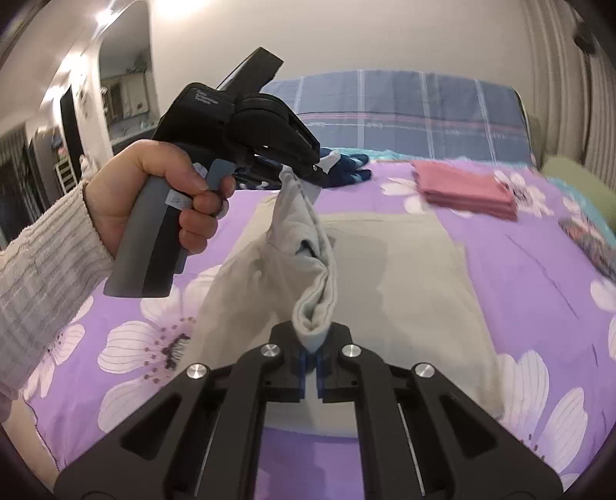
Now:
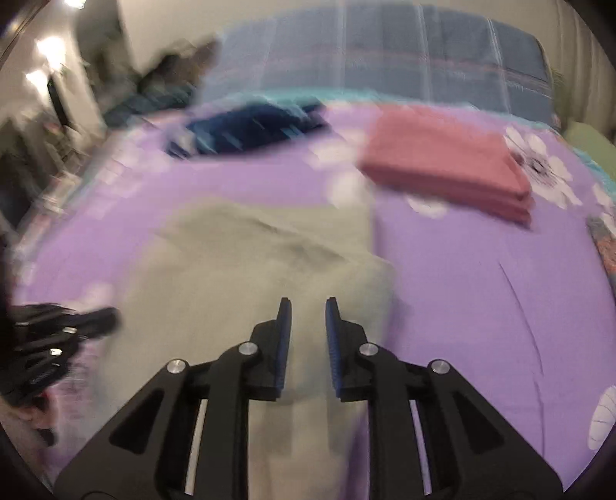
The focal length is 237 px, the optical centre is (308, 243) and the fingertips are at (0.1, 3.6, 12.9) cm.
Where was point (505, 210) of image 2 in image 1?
[502, 213]
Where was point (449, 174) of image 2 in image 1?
[469, 195]
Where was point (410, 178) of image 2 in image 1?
[449, 198]
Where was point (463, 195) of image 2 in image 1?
[478, 206]
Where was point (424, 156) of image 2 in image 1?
[453, 186]
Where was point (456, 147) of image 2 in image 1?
[468, 181]
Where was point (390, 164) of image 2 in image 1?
[438, 190]
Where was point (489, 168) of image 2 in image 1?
[489, 191]
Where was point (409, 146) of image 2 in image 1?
[444, 181]
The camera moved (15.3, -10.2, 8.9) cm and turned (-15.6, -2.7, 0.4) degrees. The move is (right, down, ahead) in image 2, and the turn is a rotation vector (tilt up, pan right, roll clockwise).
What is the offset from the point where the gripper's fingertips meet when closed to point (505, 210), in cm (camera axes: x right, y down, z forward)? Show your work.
Match in image 1: (502, 213)
Lens distortion: too large to triangulate
Depth by eye ≈ 17.8 cm
Right of the camera ≈ 20.2 cm
Down from the camera ≈ -3.4 cm
From the fingertips = (right, down, depth) - fingertips = (20.2, -3.4, 17.8) - (0.1, 3.6, 12.9) = (20.1, -7.0, 4.9) cm
If I closed now, would that point be between the fingertips? no
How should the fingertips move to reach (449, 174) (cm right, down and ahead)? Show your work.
Match in image 1: (469, 195)
Lens distortion: too large to triangulate
Depth by eye ≈ 19.4 cm
Right of the camera ≈ 13.7 cm
Down from the camera ≈ -6.8 cm
From the fingertips = (right, down, depth) - fingertips = (13.7, -6.8, 19.4) - (0.1, 3.6, 12.9) = (13.6, -10.4, 6.5) cm
If I closed now, would that point be between the fingertips? no
